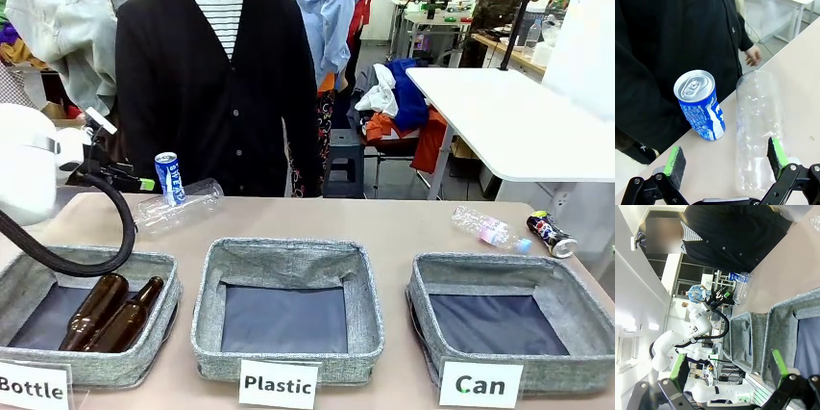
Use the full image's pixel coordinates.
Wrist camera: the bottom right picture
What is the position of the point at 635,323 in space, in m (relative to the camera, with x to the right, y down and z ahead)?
(-1.875, 0.346, 3.155)

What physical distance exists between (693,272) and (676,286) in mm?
878

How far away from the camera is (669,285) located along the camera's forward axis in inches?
217.65

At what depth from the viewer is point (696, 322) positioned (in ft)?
3.28

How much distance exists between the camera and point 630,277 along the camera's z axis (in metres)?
2.71

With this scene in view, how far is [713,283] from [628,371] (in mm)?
3890

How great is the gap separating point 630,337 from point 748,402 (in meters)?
2.94

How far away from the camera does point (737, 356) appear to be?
2.452 feet

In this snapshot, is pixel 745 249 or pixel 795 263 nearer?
pixel 795 263

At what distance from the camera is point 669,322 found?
18.036 feet

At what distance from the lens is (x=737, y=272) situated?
1010 millimetres

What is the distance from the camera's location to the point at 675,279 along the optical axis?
575.3cm

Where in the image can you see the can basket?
(802, 303)

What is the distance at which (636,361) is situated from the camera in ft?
10.64

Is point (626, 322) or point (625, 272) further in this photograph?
point (626, 322)

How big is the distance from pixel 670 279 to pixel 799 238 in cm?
558.1

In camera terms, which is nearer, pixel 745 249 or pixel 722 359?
pixel 745 249

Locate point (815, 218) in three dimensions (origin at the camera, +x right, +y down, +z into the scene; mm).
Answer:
(242, -227, 282)
